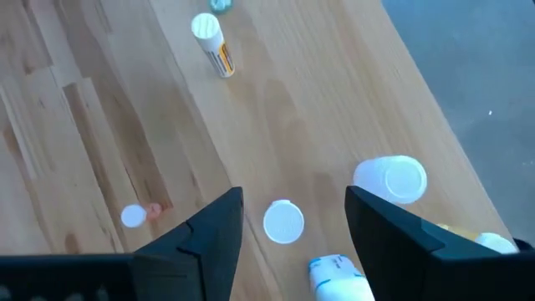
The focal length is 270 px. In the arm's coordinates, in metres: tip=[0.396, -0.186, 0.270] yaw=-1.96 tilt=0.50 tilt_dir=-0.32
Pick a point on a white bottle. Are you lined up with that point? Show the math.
White bottle: at (390, 176)
Spot straight below the gripper: (290, 194)
Gap right in the image ≈ 0.064 m
Gap up in the image ≈ 0.012 m
Image right, in the arm's axes = (cos(yaw), sin(yaw)) = (cos(-1.96), sin(-1.96)) = (-0.379, -0.925)
Image up, in the arm's axes = (-sin(yaw), cos(yaw)) = (0.925, -0.379)
Move = gap right * image right + gap up * image up = 0.064 * (-0.379, -0.925) + 0.012 * (0.925, -0.379) = (-0.013, -0.064) m
Target = tip + move = (0.396, -0.186) + (-0.013, -0.064) = (0.383, -0.250) m
Distance to move = sqrt((-0.013)^2 + (-0.064)^2) = 0.065 m
Lined up (within 0.02 m)? 0.065 >= 0.02, so no
